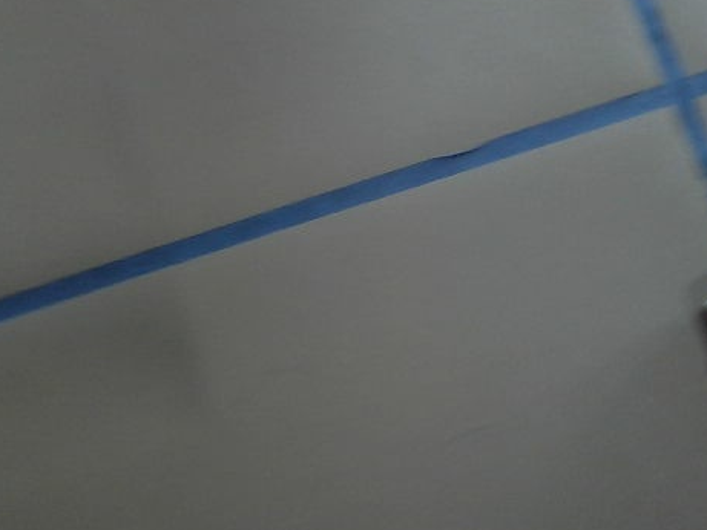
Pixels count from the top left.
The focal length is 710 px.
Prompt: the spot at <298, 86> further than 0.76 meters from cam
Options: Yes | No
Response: No

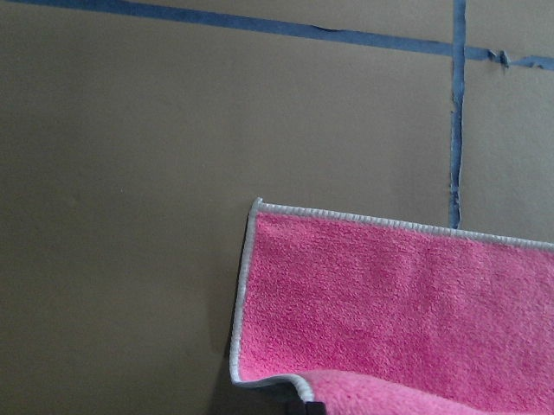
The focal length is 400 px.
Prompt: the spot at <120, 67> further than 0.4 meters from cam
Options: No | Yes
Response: No

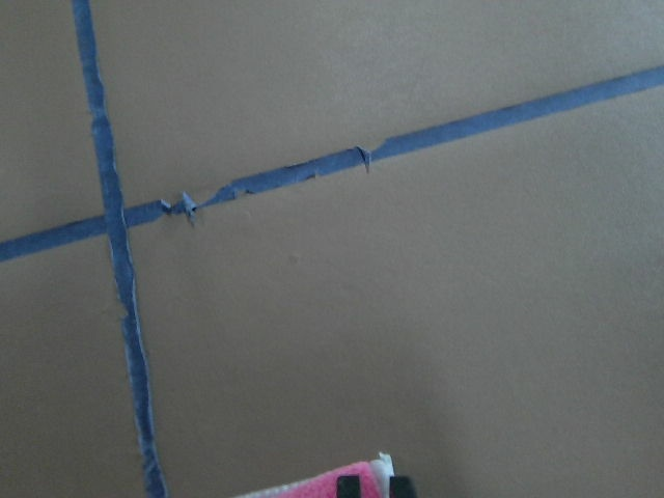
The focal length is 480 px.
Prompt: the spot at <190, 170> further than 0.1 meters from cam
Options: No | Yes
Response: Yes

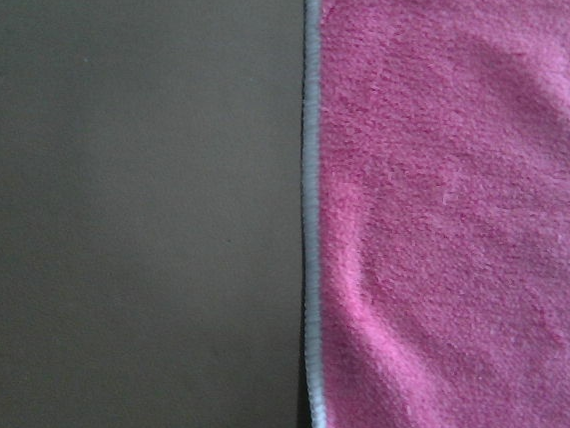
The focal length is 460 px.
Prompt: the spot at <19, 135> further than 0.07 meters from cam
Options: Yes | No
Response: Yes

